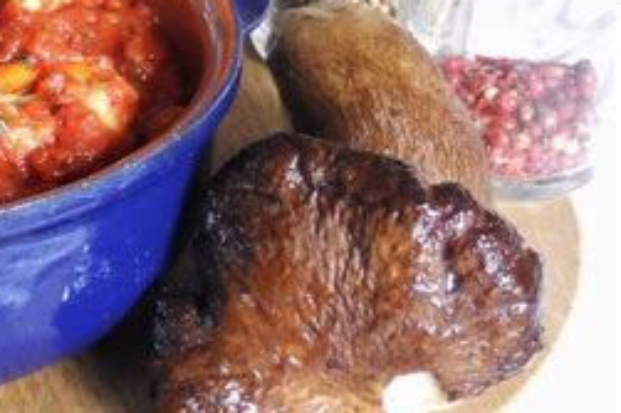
The distance from the camera to the dried porcini mushroom near (332,302) comes out to 61.4 centimeters.
